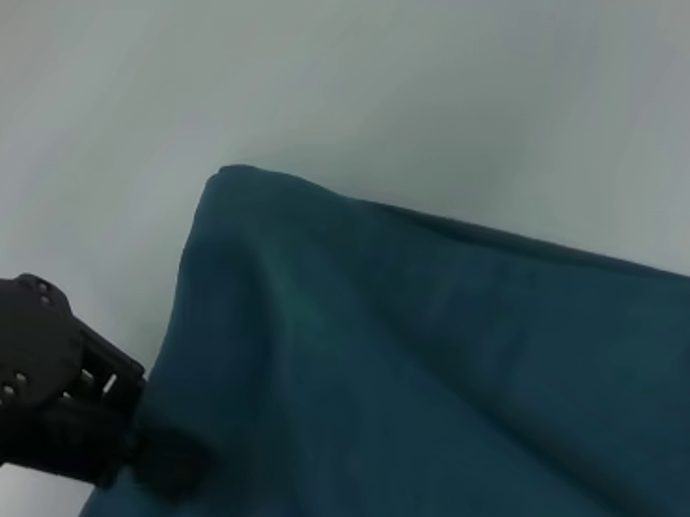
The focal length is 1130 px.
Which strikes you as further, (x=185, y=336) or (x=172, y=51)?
(x=172, y=51)

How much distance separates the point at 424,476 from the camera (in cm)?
37.6

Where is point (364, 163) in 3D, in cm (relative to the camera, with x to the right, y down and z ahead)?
(0.8, -3.8, 44.9)

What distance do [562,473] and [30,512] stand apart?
7.78 inches

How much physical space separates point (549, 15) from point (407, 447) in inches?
7.33

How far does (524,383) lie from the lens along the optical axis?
38.5cm

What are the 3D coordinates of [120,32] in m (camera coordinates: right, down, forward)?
(-0.107, -0.108, 0.533)

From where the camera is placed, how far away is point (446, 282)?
41.2cm

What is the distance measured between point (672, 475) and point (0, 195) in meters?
0.312

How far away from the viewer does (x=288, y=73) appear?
48.5 cm

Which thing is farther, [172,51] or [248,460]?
[172,51]

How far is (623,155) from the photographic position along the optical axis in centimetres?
41.3

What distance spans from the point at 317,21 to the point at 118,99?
99 millimetres

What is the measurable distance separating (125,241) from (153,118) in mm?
63

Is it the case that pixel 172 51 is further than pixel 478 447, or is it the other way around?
pixel 172 51

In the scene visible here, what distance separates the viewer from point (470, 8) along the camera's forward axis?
0.469 metres

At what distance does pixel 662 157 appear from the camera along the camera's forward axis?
16.05 inches

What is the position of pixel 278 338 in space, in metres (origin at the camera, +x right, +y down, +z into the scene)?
(-0.024, 0.030, 0.415)

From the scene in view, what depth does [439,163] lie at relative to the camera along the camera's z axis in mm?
437

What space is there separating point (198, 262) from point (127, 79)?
11.8cm

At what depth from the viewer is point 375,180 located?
443 mm
